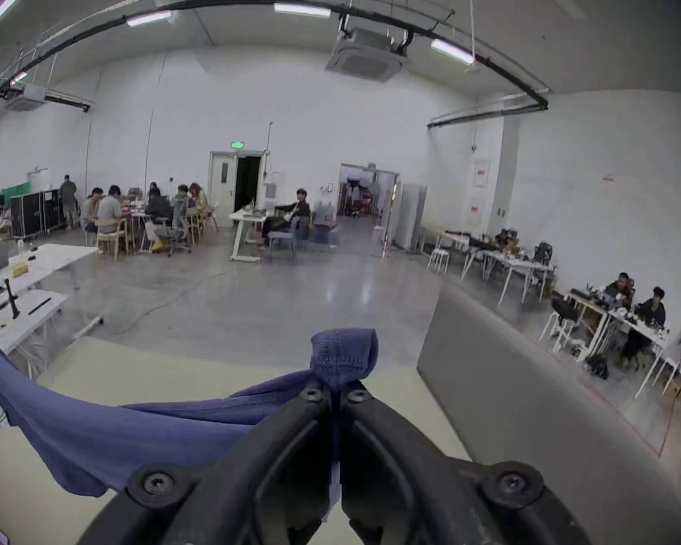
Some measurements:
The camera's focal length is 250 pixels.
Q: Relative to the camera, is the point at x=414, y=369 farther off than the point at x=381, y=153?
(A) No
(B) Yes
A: (A)
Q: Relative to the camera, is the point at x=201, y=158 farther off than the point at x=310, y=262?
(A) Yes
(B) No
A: (A)
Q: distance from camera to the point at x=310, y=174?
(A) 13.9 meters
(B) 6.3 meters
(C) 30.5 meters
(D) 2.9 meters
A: (B)
